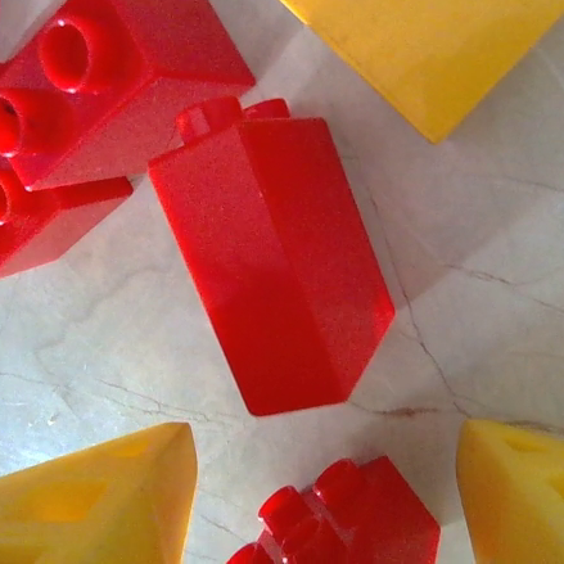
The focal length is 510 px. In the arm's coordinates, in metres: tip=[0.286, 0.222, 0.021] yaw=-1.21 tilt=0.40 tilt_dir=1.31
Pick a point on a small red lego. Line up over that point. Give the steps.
Small red lego: pixel (342, 527)
Spot straight below the gripper: (341, 417)
Offset right in the picture: about 0.005 m
Offset up in the picture: about -0.008 m
Picture right, in the arm's axes = (cos(yaw), sin(yaw)) = (cos(-1.21), sin(-1.21)) = (0.353, -0.936)
Picture up, in the arm's axes = (-sin(yaw), cos(yaw)) = (0.936, 0.353)
Move = offset right * picture right + offset up * picture up = 0.005 * (0.353, -0.936) + (-0.008) * (0.936, 0.353) = (-0.006, -0.008) m
Target = tip + move = (0.286, 0.222) + (-0.006, -0.008) = (0.280, 0.214) m
Distance to move = sqrt((-0.006)^2 + (-0.008)^2) = 0.010 m
Lined up to begin with (within 0.02 m)? 0.010 < 0.02, so yes
